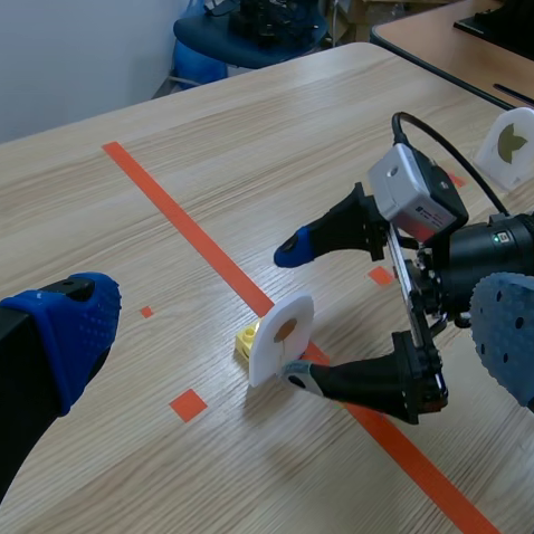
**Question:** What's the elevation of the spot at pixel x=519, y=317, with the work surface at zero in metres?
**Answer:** 0.235 m.

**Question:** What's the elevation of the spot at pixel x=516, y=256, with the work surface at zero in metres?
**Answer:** 0.138 m.

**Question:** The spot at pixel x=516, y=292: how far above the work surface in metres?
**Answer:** 0.238 m.

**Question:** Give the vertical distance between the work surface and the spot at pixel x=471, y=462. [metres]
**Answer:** 0.000 m.

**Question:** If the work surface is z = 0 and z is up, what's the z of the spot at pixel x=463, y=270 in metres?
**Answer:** 0.126 m.

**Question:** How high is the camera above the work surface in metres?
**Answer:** 0.307 m.

